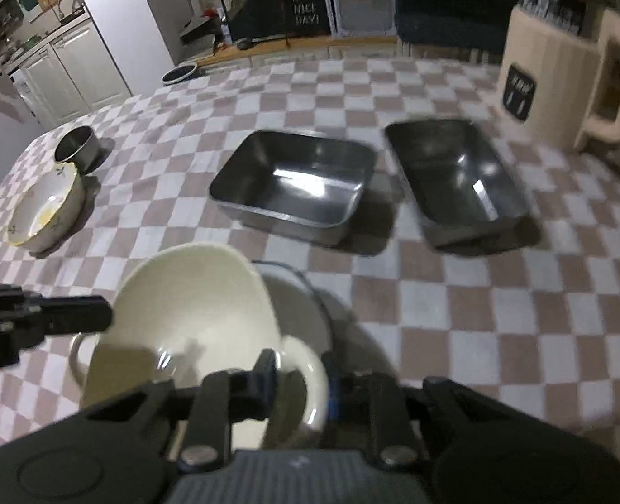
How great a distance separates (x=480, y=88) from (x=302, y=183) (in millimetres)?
311

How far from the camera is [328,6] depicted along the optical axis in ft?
5.03

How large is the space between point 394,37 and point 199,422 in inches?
81.65

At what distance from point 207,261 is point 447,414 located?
150 millimetres

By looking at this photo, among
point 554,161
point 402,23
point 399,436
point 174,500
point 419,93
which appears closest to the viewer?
point 174,500

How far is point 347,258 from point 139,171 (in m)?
0.31

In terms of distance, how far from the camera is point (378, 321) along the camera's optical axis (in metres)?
0.25

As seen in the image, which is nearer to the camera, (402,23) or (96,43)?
(402,23)

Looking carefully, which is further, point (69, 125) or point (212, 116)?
point (69, 125)

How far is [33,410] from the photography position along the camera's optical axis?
0.23 metres

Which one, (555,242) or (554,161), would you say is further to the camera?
(554,161)

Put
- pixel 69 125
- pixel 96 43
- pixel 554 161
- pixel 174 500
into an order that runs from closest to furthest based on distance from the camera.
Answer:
pixel 174 500
pixel 554 161
pixel 69 125
pixel 96 43

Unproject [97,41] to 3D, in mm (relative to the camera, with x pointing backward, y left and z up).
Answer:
(-1680, 1442, 1513)

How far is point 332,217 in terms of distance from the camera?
30.8 cm

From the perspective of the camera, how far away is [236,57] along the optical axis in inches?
71.94

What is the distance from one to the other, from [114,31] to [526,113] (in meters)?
2.38

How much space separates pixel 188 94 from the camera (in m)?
0.51

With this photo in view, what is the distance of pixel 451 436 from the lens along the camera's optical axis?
0.201 ft

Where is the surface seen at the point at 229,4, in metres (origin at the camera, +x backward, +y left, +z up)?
(-1.601, 0.463, 1.502)

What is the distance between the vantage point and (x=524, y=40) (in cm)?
26.4

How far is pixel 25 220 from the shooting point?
0.39 m

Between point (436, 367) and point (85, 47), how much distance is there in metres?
2.73

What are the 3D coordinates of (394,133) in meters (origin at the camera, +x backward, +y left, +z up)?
(-0.307, -0.082, 0.115)
